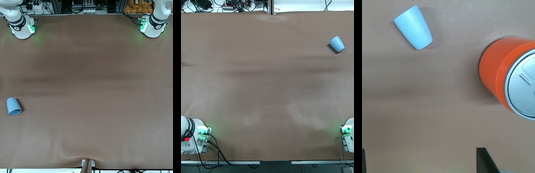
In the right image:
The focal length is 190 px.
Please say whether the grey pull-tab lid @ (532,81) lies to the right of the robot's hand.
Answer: yep
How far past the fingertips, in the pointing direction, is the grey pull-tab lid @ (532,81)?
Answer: ~23.5 cm
